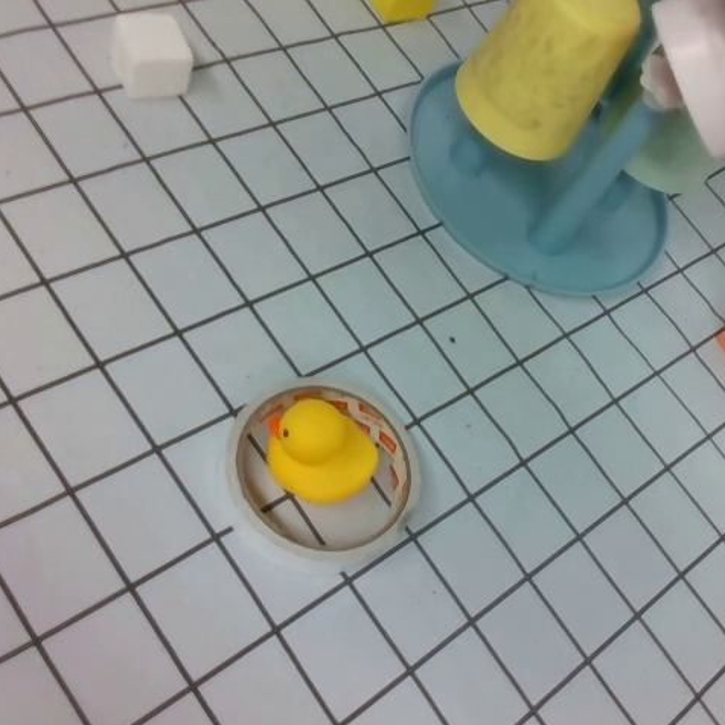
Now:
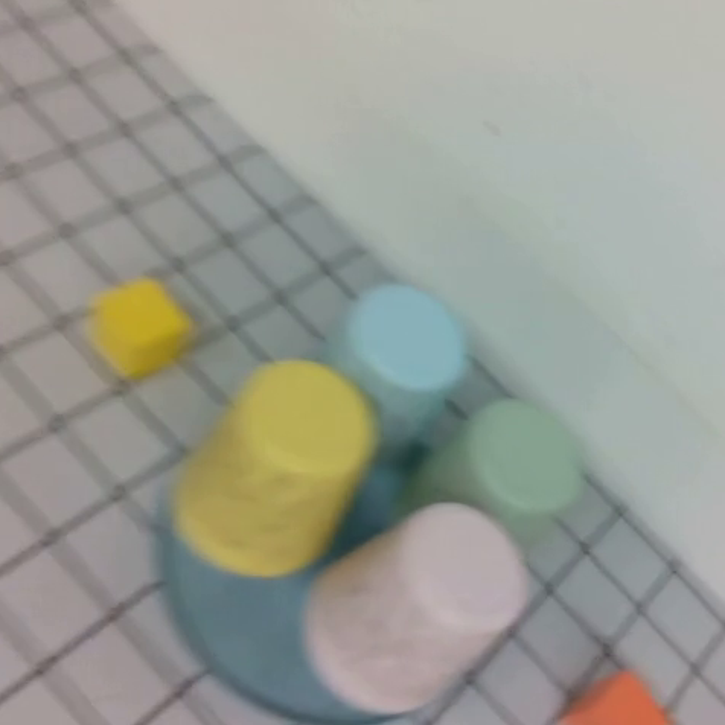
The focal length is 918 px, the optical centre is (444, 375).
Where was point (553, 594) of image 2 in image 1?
[716, 253]
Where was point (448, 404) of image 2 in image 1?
hidden
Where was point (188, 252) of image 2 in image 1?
out of view
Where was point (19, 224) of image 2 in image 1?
out of view
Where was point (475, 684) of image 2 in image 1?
[649, 294]
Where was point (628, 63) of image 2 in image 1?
out of view
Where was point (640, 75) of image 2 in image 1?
out of view
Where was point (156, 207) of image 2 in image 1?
out of view
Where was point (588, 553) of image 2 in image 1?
out of view
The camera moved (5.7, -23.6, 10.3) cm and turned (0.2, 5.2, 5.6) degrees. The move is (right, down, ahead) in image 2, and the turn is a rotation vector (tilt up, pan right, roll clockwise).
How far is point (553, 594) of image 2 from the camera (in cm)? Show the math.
In image 1: (716, 253)
Lens distortion: small
Without the rotation = (716, 253) rotated by (-0.2, -5.2, -5.6) degrees = (615, 237)
Parallax in y = 237 - 594 = -357 px
Pixels from centre = 237 - 375 = -138 px
Depth = (focal length * move down - pixels from centre * move ahead) / parallax = (918 * (-23.6) - (-138) * 10.3) / (-357) = (-21664.8 - (-1421.4)) / (-357) = -20243.4 / (-357) = 56.7 cm
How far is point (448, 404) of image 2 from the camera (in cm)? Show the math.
In image 1: hidden, so can't triangulate
Depth ≈ 60.5 cm
